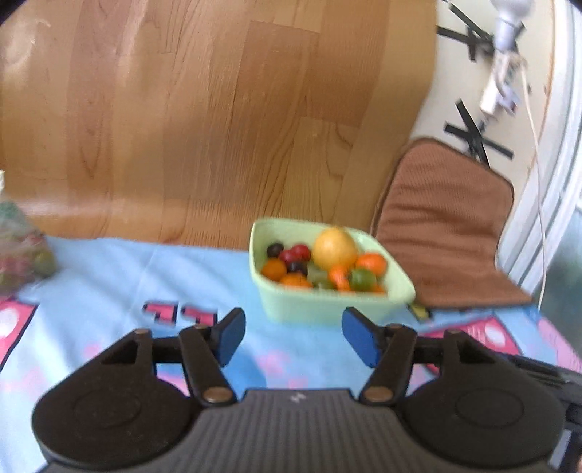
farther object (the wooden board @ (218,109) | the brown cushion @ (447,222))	brown cushion
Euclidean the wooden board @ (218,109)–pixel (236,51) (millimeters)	80
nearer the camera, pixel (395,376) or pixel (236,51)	pixel (395,376)
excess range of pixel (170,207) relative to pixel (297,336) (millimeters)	130
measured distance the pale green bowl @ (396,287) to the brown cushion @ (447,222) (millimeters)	255
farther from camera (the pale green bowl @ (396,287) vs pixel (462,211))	pixel (462,211)
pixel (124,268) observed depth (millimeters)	275
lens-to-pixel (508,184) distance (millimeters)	448
